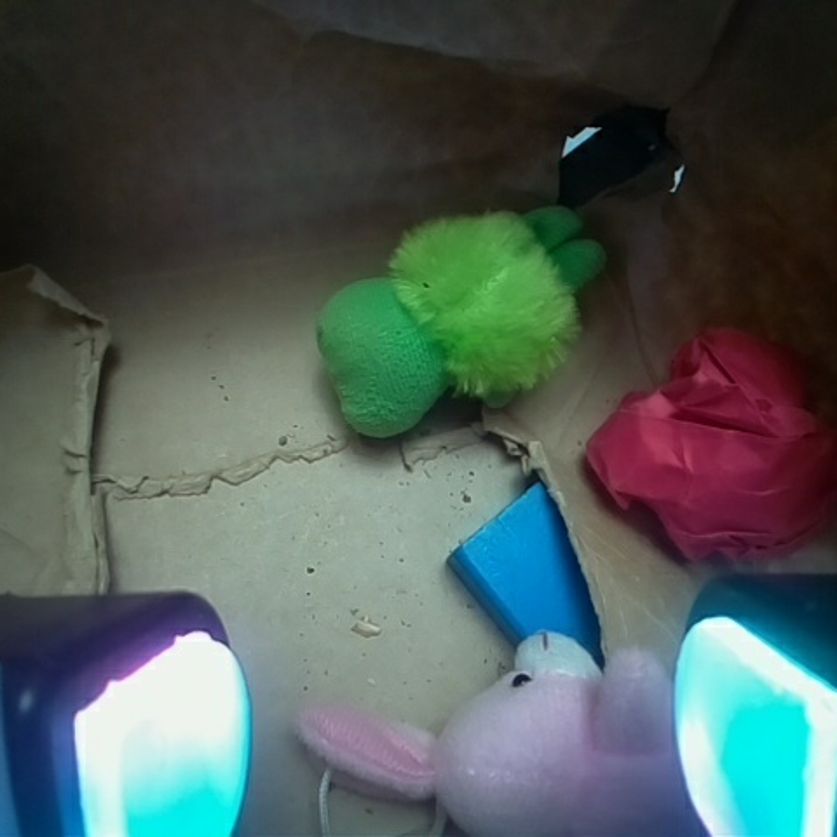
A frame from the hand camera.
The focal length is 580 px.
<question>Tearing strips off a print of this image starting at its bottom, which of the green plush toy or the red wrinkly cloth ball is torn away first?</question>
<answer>The red wrinkly cloth ball</answer>
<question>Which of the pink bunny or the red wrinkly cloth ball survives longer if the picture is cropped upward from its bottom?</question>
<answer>The red wrinkly cloth ball</answer>
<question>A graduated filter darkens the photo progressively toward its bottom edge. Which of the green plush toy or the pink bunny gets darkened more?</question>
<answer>The pink bunny</answer>
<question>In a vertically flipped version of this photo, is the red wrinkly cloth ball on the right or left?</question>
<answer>Right</answer>
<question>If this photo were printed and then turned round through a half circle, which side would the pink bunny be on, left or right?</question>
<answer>Left</answer>
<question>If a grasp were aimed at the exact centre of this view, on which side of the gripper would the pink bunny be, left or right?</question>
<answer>Right</answer>
